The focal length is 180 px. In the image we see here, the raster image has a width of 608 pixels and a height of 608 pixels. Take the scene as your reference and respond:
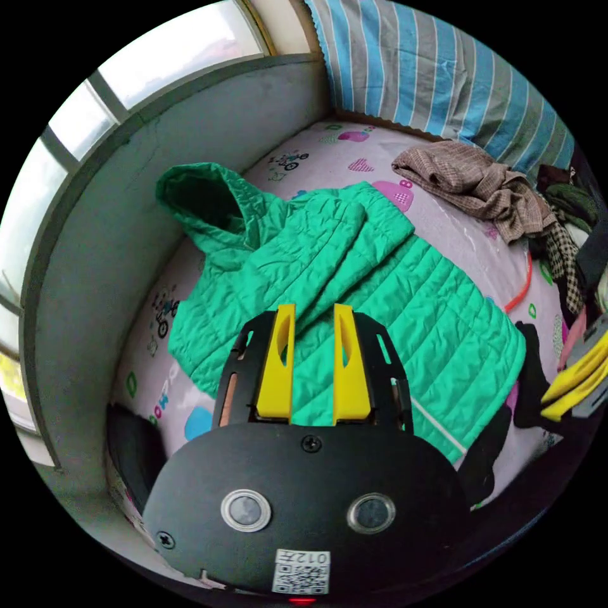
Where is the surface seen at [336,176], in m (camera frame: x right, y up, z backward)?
(0.084, 0.386, -0.425)

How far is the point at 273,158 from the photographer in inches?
21.02

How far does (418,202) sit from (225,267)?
48.4cm

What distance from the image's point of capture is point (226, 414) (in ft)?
0.197

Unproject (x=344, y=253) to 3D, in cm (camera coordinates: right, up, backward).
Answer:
(6.3, 9.6, -28.6)

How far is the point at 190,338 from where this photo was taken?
0.304 m

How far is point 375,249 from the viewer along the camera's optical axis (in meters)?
0.282

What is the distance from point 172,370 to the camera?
35.5cm

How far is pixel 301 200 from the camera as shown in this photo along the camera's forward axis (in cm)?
36.2

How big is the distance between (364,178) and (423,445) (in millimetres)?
564

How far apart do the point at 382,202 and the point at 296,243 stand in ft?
0.659

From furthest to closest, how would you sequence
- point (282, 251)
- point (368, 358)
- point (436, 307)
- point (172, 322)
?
point (172, 322), point (282, 251), point (436, 307), point (368, 358)

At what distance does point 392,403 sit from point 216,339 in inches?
12.38

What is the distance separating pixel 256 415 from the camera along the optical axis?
0.205 feet

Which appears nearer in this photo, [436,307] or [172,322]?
[436,307]

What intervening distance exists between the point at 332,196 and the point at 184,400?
560mm

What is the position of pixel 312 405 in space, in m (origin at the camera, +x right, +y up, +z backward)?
(0.007, -0.139, -0.239)

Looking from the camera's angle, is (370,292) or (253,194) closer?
(370,292)

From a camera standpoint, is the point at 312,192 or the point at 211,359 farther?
the point at 312,192

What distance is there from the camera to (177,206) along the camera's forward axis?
1.052ft

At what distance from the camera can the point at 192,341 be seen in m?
0.302

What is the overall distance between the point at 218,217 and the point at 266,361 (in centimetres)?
47.8

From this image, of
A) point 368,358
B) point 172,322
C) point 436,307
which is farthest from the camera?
point 172,322
